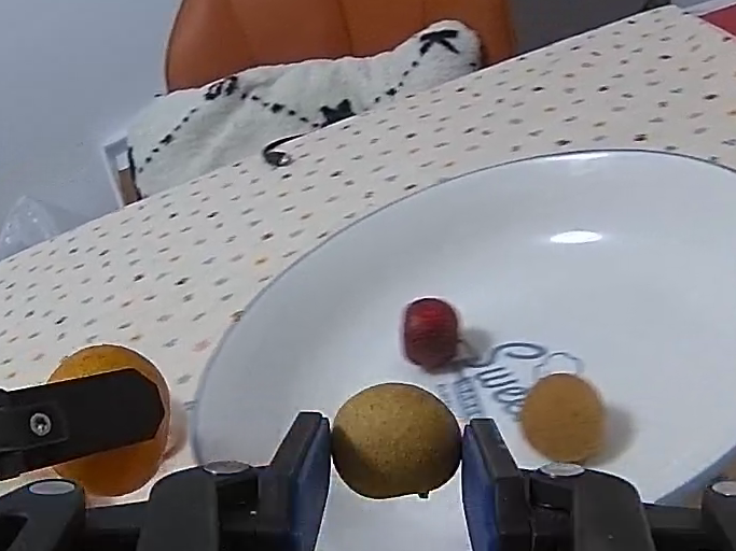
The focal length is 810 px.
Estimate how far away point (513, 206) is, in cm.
33.1
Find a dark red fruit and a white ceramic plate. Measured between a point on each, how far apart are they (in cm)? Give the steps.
Dark red fruit: pixel (429, 324), depth ≈ 28.1 cm
White ceramic plate: pixel (662, 274), depth ≈ 27.8 cm
Offset across the image ≈ 8.5 cm
Depth offset = 28.1 - 27.8 = 0.3 cm
Total distance = sqrt(offset across the image^2 + depth offset^2) = sqrt(8.5^2 + 0.3^2) = 8.5 cm
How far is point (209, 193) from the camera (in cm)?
57.0
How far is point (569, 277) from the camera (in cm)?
30.5
